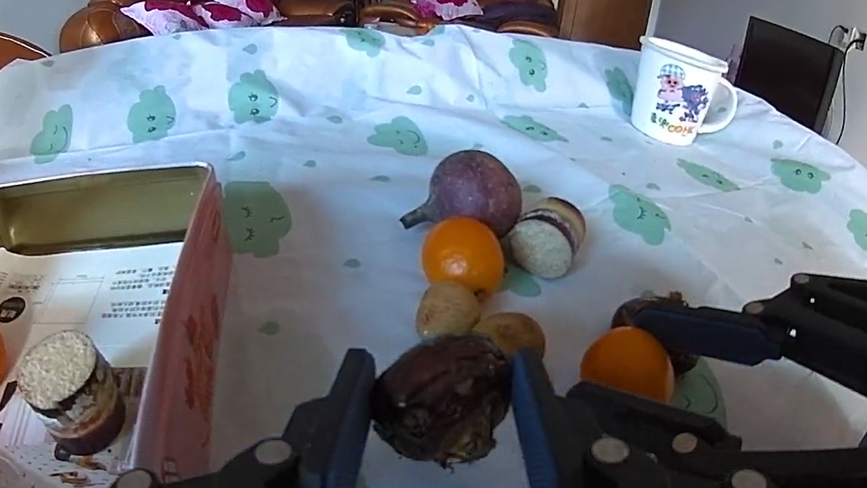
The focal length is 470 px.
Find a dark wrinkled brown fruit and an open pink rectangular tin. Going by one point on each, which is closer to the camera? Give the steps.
Dark wrinkled brown fruit: pixel (443, 397), depth ≈ 10.3 cm
Open pink rectangular tin: pixel (199, 324), depth ≈ 14.6 cm
Comparison: 10.3 < 14.6
Closer: dark wrinkled brown fruit
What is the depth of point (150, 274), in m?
0.20
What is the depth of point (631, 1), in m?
3.72
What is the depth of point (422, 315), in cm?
17.9
